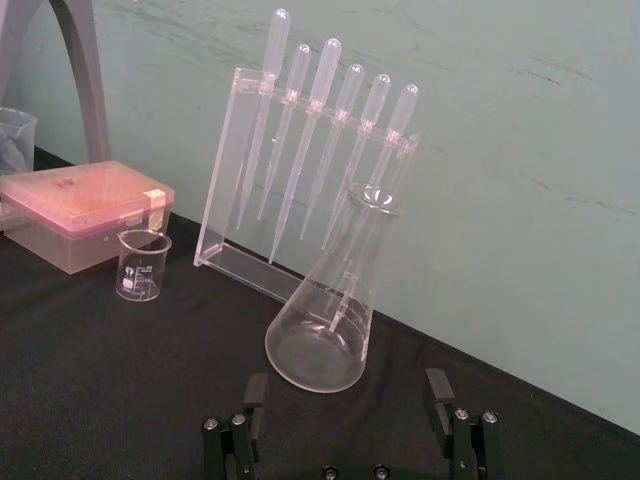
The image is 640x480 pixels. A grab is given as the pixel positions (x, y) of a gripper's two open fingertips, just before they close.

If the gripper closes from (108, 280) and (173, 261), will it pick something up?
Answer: Yes

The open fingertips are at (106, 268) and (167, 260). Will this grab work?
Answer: Yes

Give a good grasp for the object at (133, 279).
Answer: [[100, 266], [179, 273]]

